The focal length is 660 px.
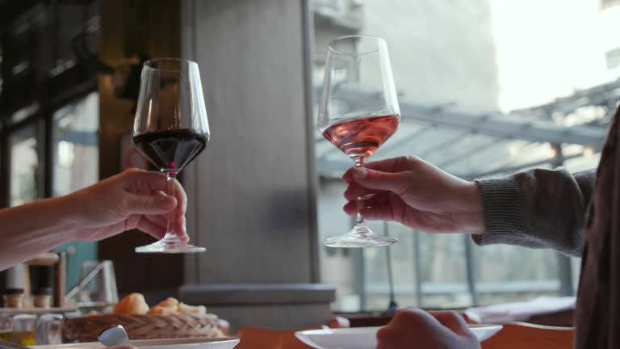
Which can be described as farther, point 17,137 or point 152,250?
point 17,137

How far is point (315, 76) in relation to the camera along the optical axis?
3.83 m

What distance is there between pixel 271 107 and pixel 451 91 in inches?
95.8

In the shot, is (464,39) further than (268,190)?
Yes

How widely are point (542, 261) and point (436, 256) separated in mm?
909

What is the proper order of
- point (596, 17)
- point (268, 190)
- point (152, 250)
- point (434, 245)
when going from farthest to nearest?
point (434, 245)
point (596, 17)
point (268, 190)
point (152, 250)

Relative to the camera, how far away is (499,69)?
16.6ft

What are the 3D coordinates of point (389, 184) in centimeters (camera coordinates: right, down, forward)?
(12, 2, 99)

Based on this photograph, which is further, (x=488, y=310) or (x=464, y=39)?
(x=464, y=39)

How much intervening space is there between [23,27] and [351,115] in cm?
571

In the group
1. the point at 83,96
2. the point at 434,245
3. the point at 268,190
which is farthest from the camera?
the point at 434,245

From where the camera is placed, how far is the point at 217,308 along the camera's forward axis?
2.88 m

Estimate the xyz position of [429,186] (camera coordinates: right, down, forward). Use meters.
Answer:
(0.18, 0.02, 1.02)

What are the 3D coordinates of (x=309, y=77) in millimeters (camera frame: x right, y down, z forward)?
(-2, -490, 3326)

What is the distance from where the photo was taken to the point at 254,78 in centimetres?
318

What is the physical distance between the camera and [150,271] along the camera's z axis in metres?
3.15

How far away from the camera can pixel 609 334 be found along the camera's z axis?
0.41m

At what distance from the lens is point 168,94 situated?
1010 millimetres

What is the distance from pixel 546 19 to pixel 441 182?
3908 mm

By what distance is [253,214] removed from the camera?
308 cm

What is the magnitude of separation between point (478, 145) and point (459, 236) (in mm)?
824

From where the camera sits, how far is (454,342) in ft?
1.65

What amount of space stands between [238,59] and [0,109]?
3946 millimetres
